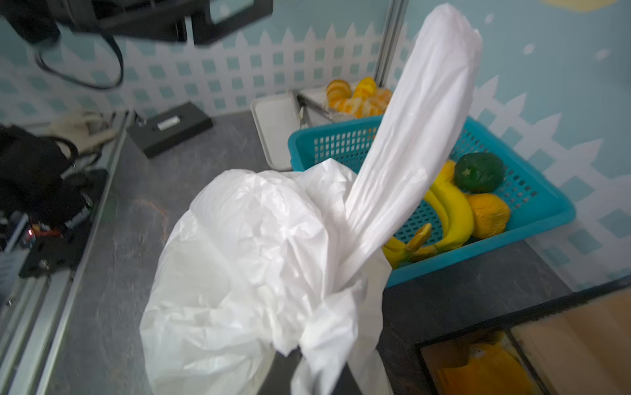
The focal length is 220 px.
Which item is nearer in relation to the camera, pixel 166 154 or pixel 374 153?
pixel 374 153

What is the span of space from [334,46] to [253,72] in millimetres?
240

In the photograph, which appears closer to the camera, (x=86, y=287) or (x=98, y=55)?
(x=86, y=287)

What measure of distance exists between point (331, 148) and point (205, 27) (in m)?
0.271

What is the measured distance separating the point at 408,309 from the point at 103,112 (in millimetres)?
804

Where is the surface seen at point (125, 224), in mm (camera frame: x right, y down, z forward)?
(-324, 58, 387)

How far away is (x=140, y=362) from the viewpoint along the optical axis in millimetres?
274

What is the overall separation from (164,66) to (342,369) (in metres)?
0.688

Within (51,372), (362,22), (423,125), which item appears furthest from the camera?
(362,22)

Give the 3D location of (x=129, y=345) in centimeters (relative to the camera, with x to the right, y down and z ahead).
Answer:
(-23.2, 18.8, 28.4)

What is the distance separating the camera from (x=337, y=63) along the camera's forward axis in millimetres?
666

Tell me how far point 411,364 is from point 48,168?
540 mm

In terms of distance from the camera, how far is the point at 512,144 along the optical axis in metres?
0.415

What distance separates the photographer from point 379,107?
559mm

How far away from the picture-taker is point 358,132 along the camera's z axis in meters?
0.417

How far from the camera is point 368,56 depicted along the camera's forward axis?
682 mm

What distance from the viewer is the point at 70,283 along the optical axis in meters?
0.329

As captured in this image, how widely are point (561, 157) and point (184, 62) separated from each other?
78.1 centimetres

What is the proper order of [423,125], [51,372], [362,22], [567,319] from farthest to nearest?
[362,22] > [51,372] > [567,319] > [423,125]

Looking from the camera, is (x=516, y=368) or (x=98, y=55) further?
(x=98, y=55)

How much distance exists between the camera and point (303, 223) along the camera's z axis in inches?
3.46

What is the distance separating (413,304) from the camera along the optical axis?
1.044 ft

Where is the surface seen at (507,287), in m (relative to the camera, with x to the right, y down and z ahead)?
(0.302, 0.141, 0.336)
